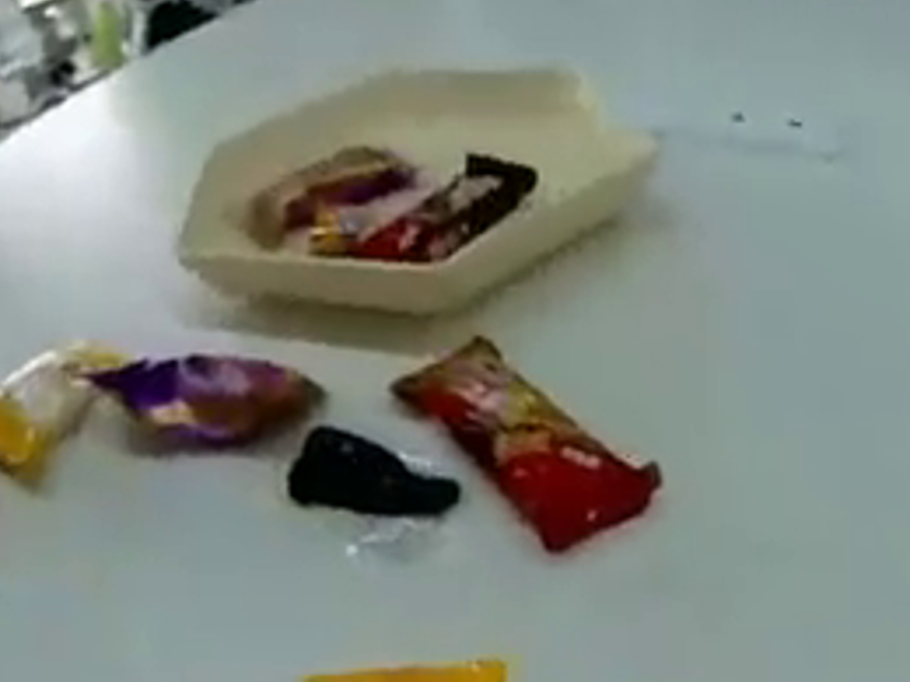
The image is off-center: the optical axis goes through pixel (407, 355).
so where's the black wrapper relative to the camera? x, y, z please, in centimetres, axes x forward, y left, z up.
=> [20.7, 1.3, -2.9]
